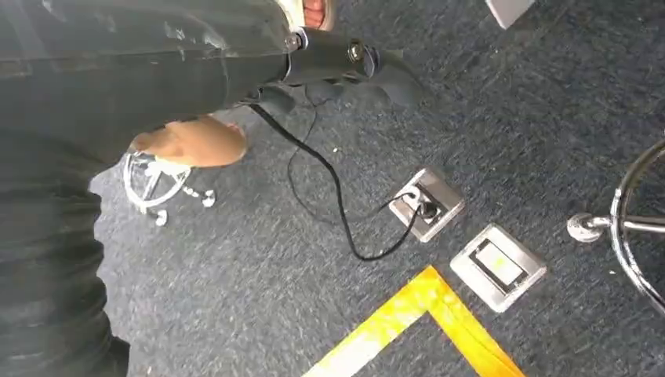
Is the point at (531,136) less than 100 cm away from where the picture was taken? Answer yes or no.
yes
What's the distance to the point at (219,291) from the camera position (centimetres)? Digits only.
91.0
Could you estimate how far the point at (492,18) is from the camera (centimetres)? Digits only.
74.6
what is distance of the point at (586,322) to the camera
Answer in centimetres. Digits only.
52.7
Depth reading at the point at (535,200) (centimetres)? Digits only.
61.1
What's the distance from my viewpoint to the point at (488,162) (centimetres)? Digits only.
66.9
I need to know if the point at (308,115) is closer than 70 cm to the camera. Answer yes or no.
no
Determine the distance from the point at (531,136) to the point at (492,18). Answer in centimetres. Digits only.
30.0
